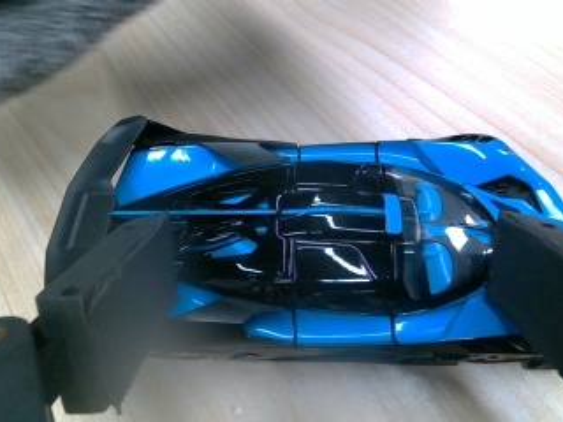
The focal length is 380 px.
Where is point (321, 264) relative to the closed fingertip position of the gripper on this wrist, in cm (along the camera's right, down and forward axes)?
(-0.4, 0.7, -1.8)

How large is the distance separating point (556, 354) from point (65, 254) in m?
0.110

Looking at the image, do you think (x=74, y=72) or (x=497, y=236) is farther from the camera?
(x=74, y=72)

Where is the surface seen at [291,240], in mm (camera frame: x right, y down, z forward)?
(3, 7, 96)

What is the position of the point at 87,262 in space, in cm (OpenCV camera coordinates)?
(-3.4, 0.9, 6.7)

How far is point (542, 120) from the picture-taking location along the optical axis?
0.489 ft

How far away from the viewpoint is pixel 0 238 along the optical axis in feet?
0.470

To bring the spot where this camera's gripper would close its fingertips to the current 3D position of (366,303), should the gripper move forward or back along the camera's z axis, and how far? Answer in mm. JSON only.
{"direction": "back", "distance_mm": 17}

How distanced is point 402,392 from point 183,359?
2.52 inches

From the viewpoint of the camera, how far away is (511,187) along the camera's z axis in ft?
0.369

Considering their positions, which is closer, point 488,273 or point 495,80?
point 488,273

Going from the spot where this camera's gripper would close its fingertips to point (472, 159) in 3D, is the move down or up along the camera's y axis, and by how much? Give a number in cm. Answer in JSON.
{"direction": "up", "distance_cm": 2.2}

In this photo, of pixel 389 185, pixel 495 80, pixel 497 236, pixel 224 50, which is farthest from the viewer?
pixel 224 50

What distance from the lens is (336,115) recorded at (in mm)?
159

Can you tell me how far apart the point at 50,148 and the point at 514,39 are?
0.211 m

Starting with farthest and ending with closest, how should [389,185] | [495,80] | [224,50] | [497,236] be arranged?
[224,50] → [495,80] → [389,185] → [497,236]

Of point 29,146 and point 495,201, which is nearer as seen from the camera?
point 495,201

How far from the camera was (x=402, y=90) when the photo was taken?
0.532 ft

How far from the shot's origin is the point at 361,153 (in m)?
0.118

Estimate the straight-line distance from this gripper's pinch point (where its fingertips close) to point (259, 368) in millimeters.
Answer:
45

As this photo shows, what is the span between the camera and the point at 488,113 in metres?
0.153

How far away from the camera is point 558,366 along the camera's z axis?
0.066 m

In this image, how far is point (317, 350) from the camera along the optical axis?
0.326 feet

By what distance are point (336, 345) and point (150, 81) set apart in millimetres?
143

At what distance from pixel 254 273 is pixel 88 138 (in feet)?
0.359

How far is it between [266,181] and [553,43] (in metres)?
0.158

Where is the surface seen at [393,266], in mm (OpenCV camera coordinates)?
(28, 14, 95)
